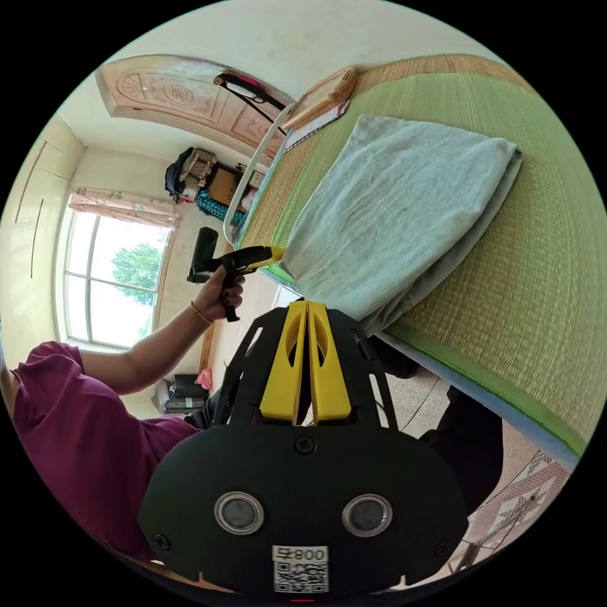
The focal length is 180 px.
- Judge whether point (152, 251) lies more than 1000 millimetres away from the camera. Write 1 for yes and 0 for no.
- 1
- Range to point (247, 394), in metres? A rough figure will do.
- About 0.06 metres from the camera.
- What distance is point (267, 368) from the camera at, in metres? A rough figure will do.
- About 0.07 metres.
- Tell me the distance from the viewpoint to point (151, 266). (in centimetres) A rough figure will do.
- About 231 centimetres from the camera.
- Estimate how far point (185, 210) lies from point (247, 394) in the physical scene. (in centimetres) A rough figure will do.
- That's roughly 333 centimetres.
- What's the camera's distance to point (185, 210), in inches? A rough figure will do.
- Its depth is about 87 inches.
